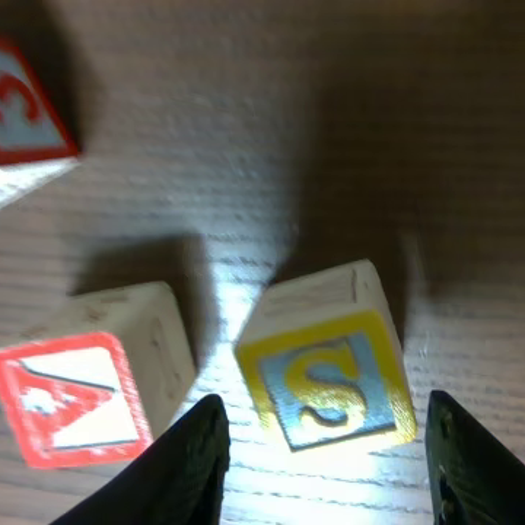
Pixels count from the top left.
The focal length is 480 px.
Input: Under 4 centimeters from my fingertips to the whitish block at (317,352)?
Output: yes
